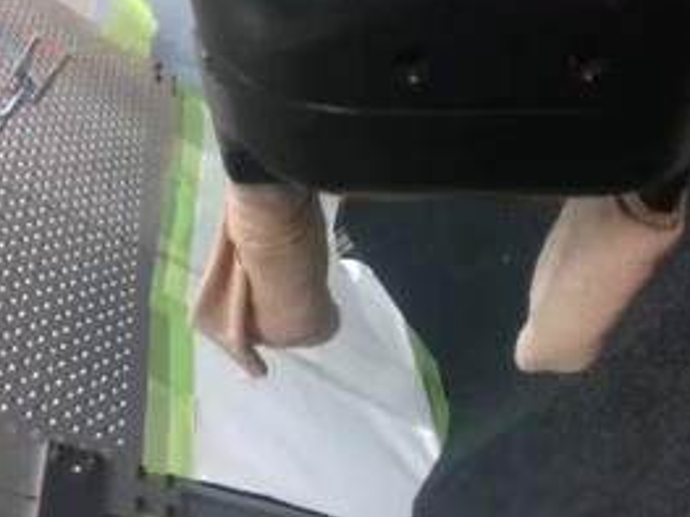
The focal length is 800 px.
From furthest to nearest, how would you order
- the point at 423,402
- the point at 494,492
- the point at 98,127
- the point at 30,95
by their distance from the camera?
the point at 423,402 > the point at 98,127 > the point at 30,95 > the point at 494,492

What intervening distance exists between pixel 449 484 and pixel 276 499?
0.211 m

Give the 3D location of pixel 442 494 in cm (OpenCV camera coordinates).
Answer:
(10.8, 26.3, 88.2)

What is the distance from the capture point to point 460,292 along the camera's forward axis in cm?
113.1

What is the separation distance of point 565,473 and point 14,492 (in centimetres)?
48.8

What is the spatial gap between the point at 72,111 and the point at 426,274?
1.728 feet

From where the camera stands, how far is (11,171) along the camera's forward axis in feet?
2.690

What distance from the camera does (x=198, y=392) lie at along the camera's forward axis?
79.2 cm

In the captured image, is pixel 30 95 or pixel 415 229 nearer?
pixel 30 95

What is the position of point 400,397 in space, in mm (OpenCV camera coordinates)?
(72, 183, 1042)

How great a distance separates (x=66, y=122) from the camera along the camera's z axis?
931 millimetres

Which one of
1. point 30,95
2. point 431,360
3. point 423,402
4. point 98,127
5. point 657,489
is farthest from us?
point 431,360

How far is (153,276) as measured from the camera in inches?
33.77

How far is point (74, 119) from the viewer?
0.946m

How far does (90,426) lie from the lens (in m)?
0.682

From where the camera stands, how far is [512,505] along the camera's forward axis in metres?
0.798

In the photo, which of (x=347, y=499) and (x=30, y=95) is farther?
(x=30, y=95)

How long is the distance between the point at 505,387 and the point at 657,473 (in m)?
0.318

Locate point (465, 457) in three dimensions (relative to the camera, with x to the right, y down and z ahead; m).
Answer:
(0.136, 0.225, 0.891)

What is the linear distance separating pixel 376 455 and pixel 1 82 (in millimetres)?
590

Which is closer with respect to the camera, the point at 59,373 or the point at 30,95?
the point at 59,373

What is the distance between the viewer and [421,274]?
3.867 ft

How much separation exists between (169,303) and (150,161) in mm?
225
